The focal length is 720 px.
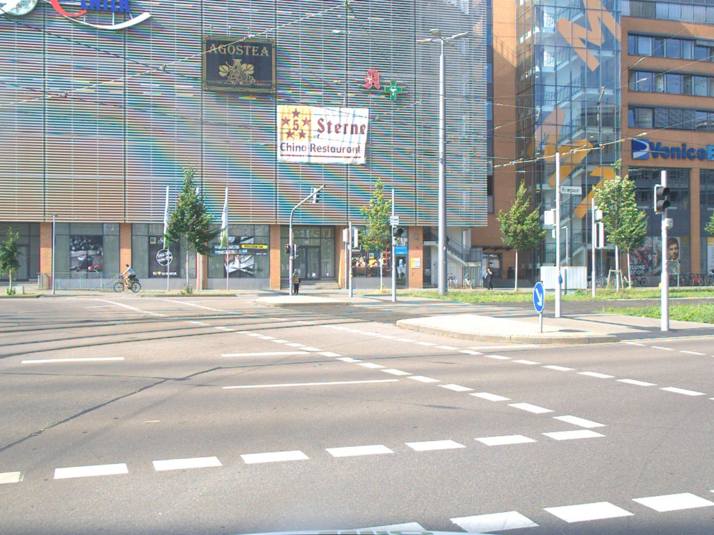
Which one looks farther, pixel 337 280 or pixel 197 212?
pixel 337 280

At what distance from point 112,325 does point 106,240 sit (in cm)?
3534

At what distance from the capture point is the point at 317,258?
56.3 metres

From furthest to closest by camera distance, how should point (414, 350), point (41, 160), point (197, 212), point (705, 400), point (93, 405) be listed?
point (41, 160), point (197, 212), point (414, 350), point (705, 400), point (93, 405)

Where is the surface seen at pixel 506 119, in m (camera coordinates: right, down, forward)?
(13.08, -12.35, 63.44)

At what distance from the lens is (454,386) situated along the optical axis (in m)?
8.91

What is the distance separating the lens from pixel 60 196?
163ft

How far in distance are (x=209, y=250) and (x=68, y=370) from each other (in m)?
35.1

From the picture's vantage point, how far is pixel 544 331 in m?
14.7

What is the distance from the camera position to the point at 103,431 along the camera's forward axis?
6.21 metres

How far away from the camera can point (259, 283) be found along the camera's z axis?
5327 centimetres

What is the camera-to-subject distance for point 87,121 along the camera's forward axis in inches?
1966

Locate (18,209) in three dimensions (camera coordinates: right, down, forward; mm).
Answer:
(-23336, -3818, 48949)

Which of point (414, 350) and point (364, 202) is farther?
point (364, 202)

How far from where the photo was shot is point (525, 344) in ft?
44.6

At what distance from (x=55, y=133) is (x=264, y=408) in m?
48.2

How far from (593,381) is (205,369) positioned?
5247 millimetres

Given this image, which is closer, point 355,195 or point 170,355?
point 170,355

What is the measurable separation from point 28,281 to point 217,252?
13.4 meters

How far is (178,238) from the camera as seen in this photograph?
43.7 m

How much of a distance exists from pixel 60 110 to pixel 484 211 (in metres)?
32.0

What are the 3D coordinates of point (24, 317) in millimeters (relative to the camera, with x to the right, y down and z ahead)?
(-9656, 1393, 20673)

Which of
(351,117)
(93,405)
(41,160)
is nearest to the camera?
(93,405)
